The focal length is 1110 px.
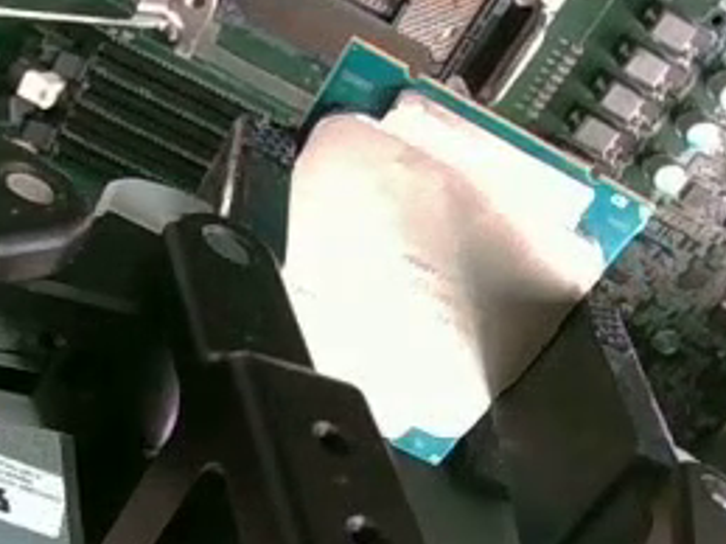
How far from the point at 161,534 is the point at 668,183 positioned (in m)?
0.224

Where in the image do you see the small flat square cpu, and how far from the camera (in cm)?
(444,253), 14.9 cm

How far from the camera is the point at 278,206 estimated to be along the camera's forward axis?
135 millimetres

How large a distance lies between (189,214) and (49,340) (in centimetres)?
2.1

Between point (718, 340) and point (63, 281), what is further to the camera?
point (718, 340)

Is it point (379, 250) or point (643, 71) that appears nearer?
point (379, 250)

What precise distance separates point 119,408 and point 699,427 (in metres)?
0.262

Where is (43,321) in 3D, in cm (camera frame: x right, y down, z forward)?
(-3.0, 0.5, 10.4)

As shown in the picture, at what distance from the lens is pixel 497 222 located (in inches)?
5.93

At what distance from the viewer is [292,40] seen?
0.277 metres

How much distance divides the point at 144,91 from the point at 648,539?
0.648 ft

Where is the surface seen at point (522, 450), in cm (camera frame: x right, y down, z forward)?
(2.2, 2.5, 15.2)

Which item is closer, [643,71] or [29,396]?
[29,396]

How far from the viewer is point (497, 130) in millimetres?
152

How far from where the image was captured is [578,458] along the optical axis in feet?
0.460

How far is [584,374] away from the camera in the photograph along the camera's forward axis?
147 millimetres

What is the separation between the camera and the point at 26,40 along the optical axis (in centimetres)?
27.8

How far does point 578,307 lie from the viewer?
6.08 inches
